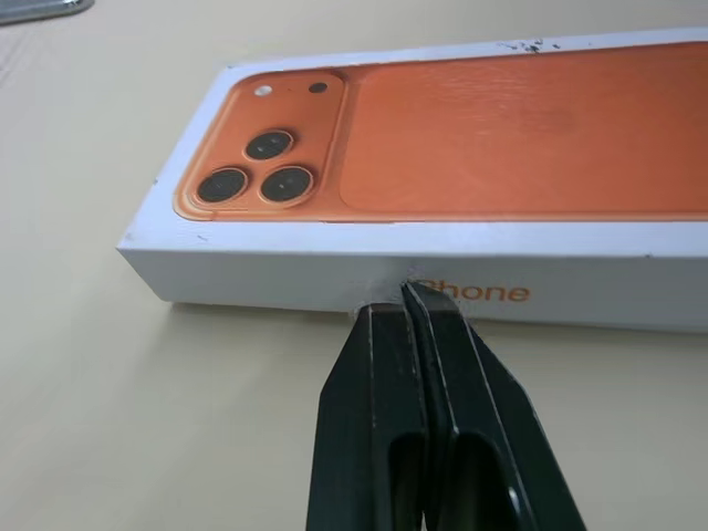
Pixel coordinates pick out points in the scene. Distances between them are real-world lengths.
Estimate the distance that separates the spot at (362, 259) and the spot at (257, 293).
Answer: Best guess: 34 millimeters.
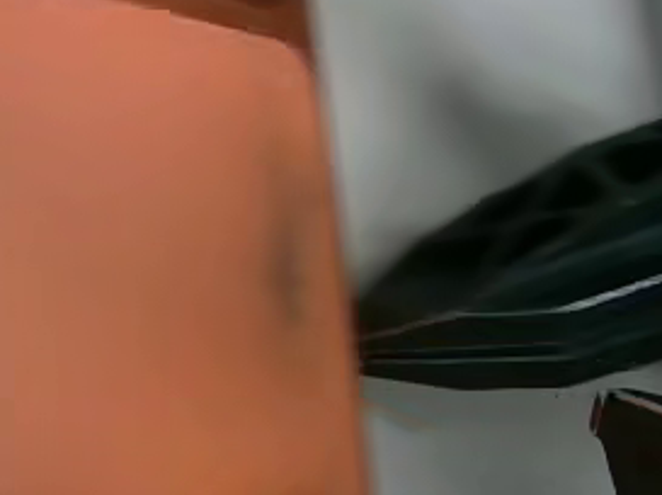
Estimate the distance that separates the spot at (558, 270) and the spot at (282, 132).
Answer: Best guess: 39 millimeters.
